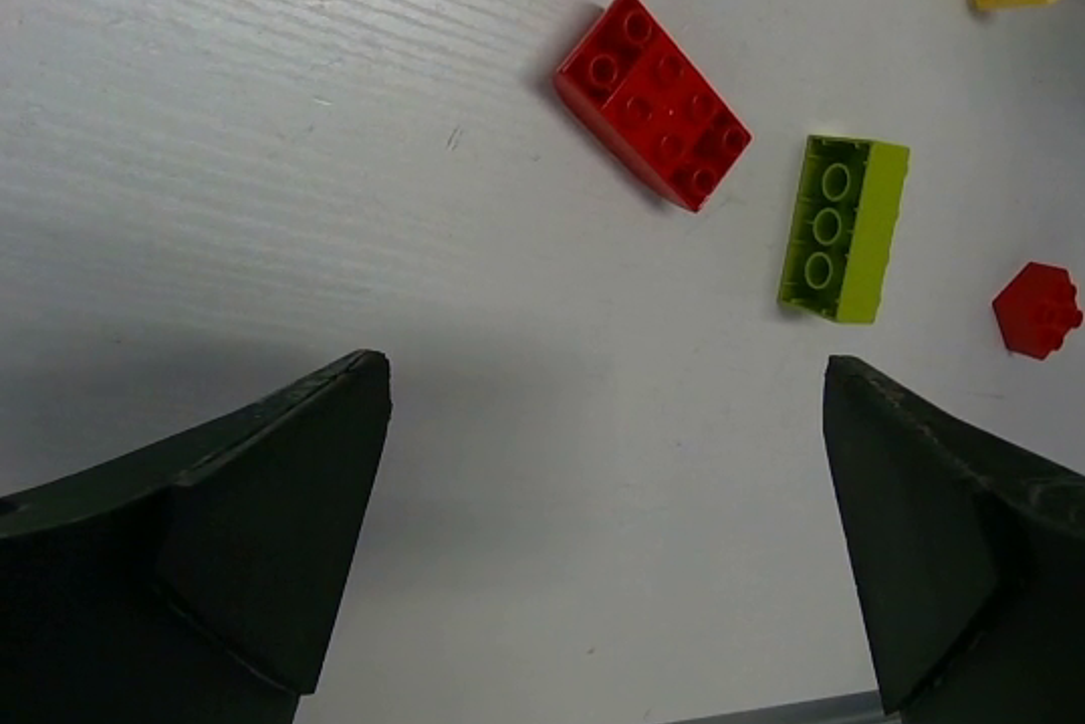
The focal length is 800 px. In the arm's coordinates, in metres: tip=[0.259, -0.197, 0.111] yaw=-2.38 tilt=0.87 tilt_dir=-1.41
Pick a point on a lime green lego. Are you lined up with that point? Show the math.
Lime green lego: at (854, 178)
Where the gripper would land, going straight down: (427, 281)
Offset right in the picture ≈ 0.144 m
Offset up in the picture ≈ 0.025 m
Picture right, in the arm's axes = (cos(yaw), sin(yaw)) = (cos(-2.38), sin(-2.38)) = (-0.724, -0.690)
Picture up, in the arm's axes = (-sin(yaw), cos(yaw)) = (0.690, -0.724)
Move = offset right * picture right + offset up * picture up = 0.144 * (-0.724, -0.690) + 0.025 * (0.690, -0.724) = (-0.087, -0.117) m
Goal = tip + move = (0.259, -0.197) + (-0.087, -0.117) = (0.172, -0.314) m
Length of the move = sqrt((-0.087)^2 + (-0.117)^2) = 0.146 m
Lined up (within 0.02 m)? 0.146 >= 0.02, so no
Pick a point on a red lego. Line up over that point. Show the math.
Red lego: at (626, 81)
Where the gripper would land, going straight down: (427, 281)
Offset right in the picture ≈ 0.053 m
Offset up in the picture ≈ 0.056 m
Picture right, in the arm's axes = (cos(yaw), sin(yaw)) = (cos(-2.38), sin(-2.38)) = (-0.724, -0.690)
Picture up, in the arm's axes = (-sin(yaw), cos(yaw)) = (0.690, -0.724)
Move = offset right * picture right + offset up * picture up = 0.053 * (-0.724, -0.690) + 0.056 * (0.690, -0.724) = (0.000, -0.077) m
Goal = tip + move = (0.259, -0.197) + (0.000, -0.077) = (0.259, -0.274) m
Length of the move = sqrt(0.000^2 + (-0.077)^2) = 0.077 m
Lined up before moving (within 0.02 m)? 0.077 >= 0.02, so no
